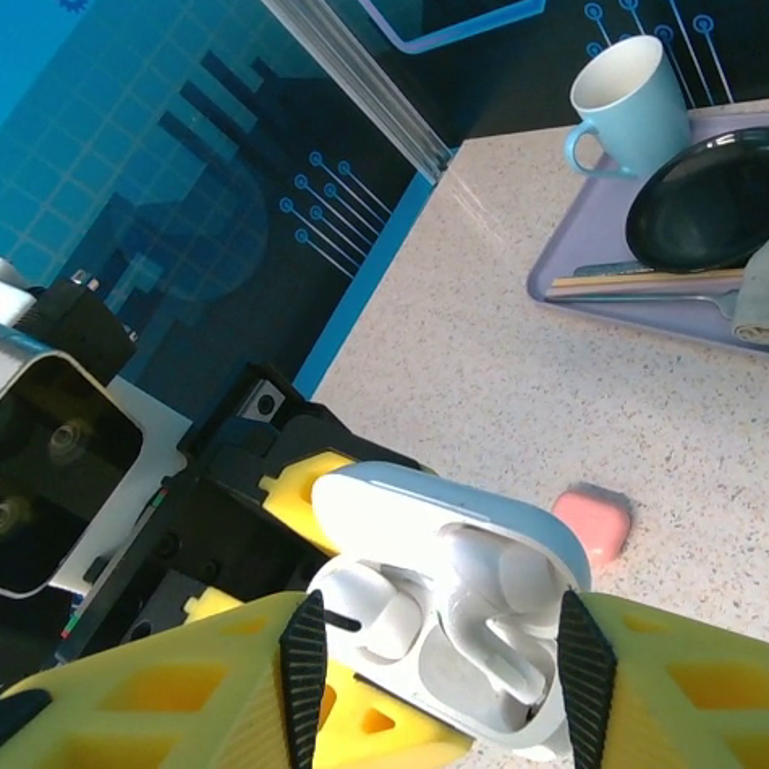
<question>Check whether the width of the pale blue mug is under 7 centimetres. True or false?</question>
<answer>False</answer>
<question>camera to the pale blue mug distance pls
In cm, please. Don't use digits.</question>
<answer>Fifty-two centimetres</answer>
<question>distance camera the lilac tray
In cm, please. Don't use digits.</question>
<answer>Sixty-one centimetres</answer>
